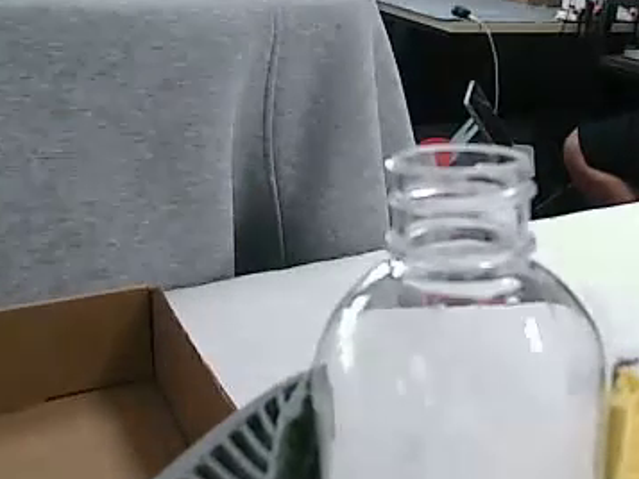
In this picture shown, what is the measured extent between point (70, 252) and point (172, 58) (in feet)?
0.45

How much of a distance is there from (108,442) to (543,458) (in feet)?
1.15

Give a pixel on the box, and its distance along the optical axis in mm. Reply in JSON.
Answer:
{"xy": [190, 367], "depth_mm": 403}

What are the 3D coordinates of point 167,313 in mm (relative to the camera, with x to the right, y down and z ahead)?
(-78, 39, 436)

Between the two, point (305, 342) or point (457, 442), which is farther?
point (305, 342)

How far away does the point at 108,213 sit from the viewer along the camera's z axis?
0.53 meters

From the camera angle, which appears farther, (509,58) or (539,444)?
(509,58)

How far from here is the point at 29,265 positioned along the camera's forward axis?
524mm

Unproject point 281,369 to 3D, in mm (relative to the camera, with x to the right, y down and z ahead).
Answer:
(-21, 74, 468)

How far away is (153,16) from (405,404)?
44.5cm

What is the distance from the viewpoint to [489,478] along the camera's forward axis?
0.345 feet

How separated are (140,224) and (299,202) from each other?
113 millimetres

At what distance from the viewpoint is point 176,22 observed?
512 millimetres

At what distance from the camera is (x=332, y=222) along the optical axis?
0.60 meters

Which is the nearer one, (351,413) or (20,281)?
(351,413)

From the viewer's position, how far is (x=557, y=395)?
4.15 inches

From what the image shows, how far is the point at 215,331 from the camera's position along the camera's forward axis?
513mm

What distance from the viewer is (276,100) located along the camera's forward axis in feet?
1.83

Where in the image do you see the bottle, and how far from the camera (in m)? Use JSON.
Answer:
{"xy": [457, 458], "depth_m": 0.105}
